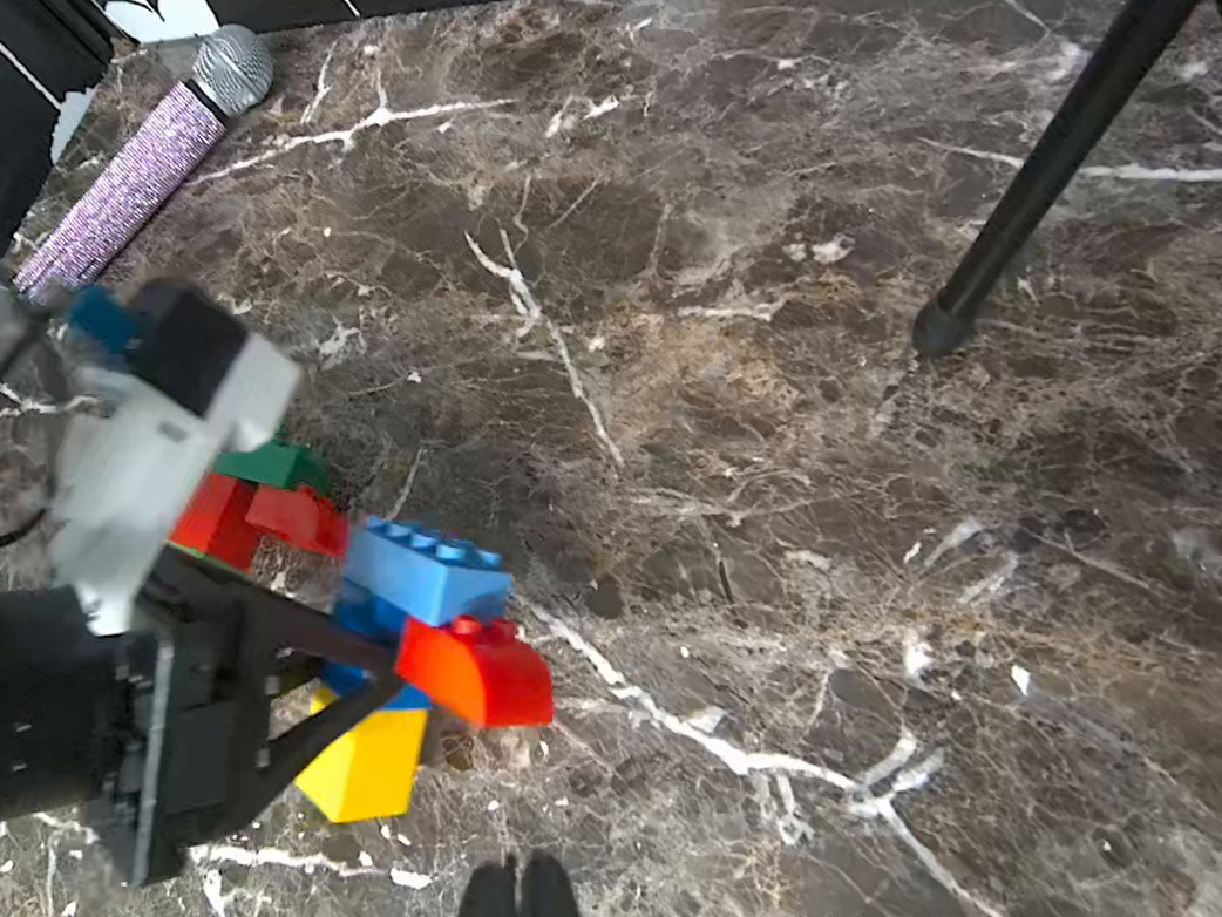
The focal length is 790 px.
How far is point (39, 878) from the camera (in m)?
0.396
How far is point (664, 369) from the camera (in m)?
0.361
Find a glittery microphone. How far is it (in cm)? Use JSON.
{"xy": [229, 82], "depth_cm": 55.5}
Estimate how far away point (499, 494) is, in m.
0.371
